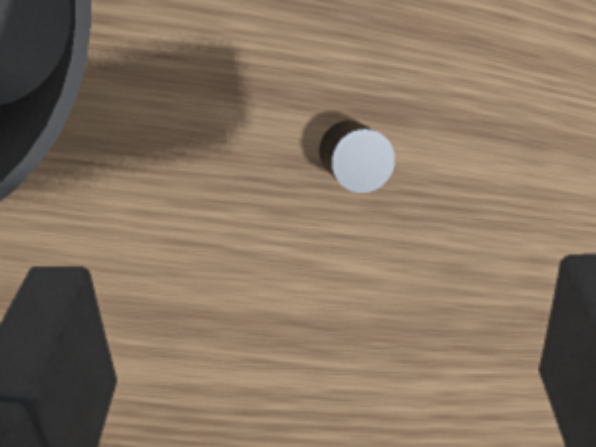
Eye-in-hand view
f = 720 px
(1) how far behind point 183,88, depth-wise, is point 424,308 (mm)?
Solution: 37 mm
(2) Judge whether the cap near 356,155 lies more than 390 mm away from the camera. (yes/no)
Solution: no
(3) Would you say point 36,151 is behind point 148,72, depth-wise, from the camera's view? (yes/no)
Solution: no
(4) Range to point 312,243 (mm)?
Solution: 244 mm
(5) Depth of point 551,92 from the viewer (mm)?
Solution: 244 mm
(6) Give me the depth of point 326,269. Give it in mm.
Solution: 247 mm
